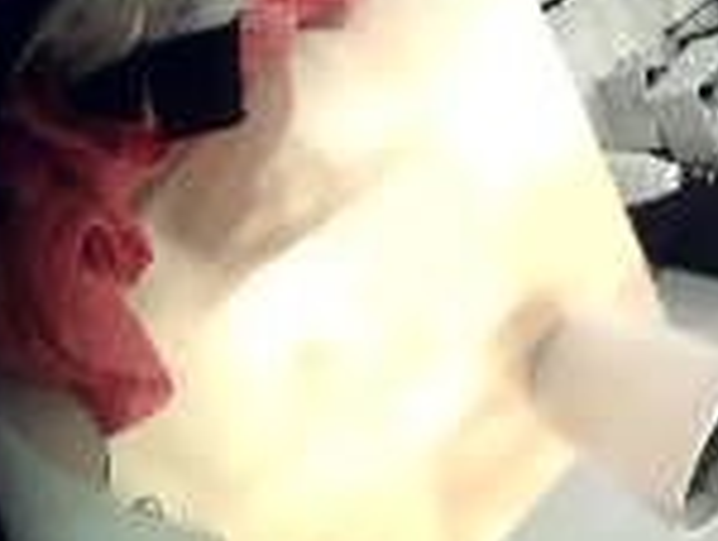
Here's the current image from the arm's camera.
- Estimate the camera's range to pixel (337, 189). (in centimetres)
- Maybe 31.0 cm.
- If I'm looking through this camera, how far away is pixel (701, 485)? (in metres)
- Estimated at 0.202 m.
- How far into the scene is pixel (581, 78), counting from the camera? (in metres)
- 1.036 m or so.
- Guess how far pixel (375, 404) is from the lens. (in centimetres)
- Pixel (375, 404) sits about 34.0 cm away.
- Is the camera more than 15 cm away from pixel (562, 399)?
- yes
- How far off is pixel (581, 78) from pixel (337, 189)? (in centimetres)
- Close to 118.7 cm.
